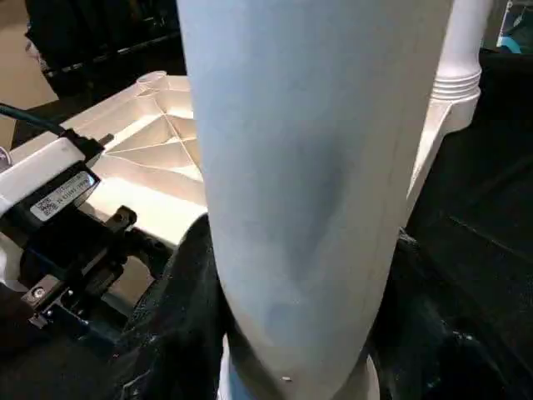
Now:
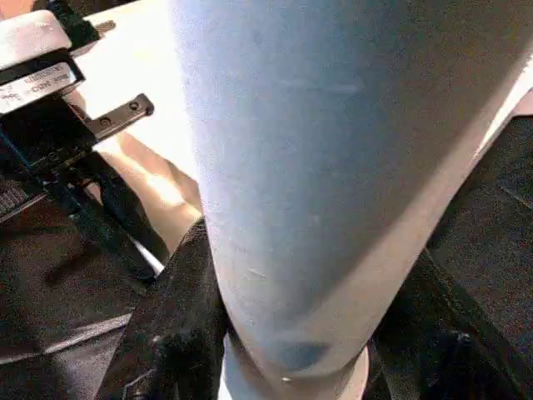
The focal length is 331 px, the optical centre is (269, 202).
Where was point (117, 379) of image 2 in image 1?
on the gripper
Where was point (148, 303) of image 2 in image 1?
on the gripper
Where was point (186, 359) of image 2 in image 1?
on the gripper
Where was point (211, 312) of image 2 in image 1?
on the gripper
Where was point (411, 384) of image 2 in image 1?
on the gripper
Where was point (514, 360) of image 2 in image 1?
on the gripper
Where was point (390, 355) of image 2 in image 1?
on the gripper
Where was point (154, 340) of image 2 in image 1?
on the gripper
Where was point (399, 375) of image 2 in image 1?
on the gripper
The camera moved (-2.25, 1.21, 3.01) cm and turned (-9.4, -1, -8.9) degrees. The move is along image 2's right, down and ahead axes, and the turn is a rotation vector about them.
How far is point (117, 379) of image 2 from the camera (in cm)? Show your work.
Same point in image 1: it moves with the camera, so can't triangulate
Depth ≈ 5.5 cm
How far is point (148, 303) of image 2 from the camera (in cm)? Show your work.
Same point in image 1: it moves with the camera, so can't triangulate
Depth ≈ 6.7 cm
